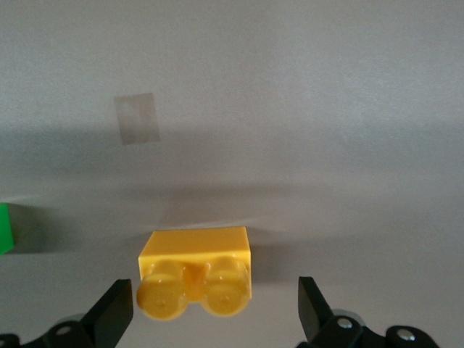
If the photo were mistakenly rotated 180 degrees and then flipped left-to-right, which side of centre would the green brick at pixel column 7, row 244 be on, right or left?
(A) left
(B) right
A

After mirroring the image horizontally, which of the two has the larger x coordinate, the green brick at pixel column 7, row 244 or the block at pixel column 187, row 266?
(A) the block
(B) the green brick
B

